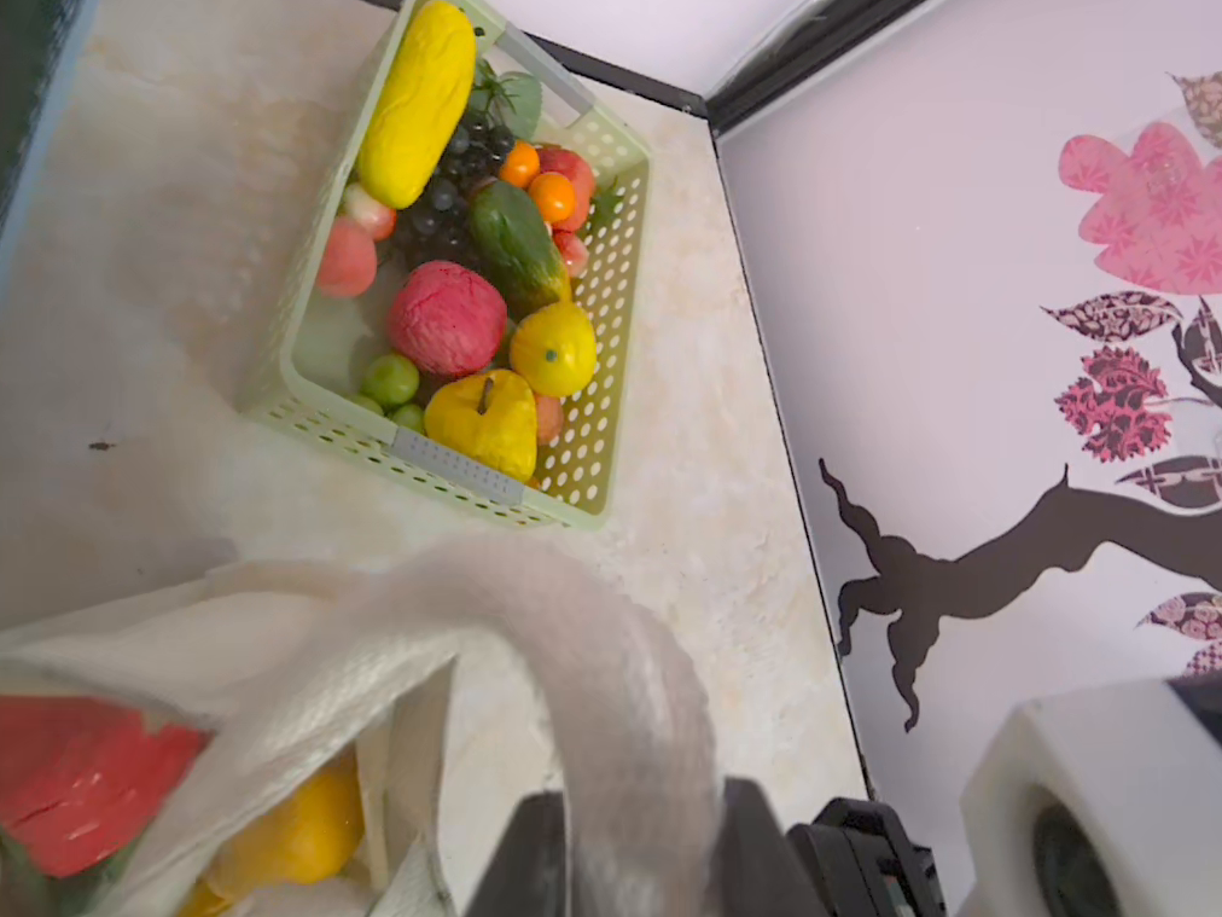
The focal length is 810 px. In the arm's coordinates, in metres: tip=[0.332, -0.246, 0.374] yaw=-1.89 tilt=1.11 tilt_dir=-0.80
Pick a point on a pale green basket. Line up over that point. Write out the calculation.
Pale green basket: at (319, 406)
Spot straight below the gripper: (626, 841)
Gap right in the picture ≈ 0.060 m, ignoring height (the point only appears left of the landing spot because of the viewpoint)
Gap up in the picture ≈ 0.159 m
Picture right, in the arm's axes = (cos(yaw), sin(yaw)) = (cos(-1.89), sin(-1.89)) = (-0.314, -0.949)
Picture up, in the arm's axes = (-sin(yaw), cos(yaw)) = (0.949, -0.314)
Move = gap right × picture right + gap up × picture up = 0.060 × (-0.314, -0.949) + 0.159 × (0.949, -0.314) = (0.132, -0.107) m
Target = tip + move = (0.332, -0.246) + (0.132, -0.107) = (0.464, -0.353) m
Distance to move = √(0.132² + (-0.107)²) = 0.170 m
Lined up already (within 0.02 m)? 0.170 ≥ 0.02, so no
